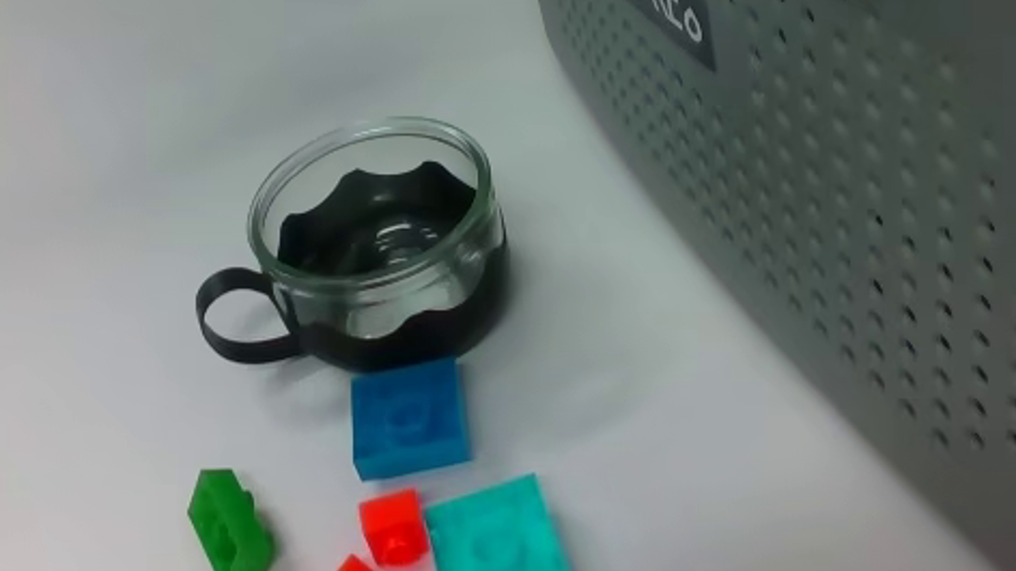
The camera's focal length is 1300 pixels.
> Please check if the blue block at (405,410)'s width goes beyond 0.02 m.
Yes.
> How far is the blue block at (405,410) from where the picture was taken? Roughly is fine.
0.37 m.
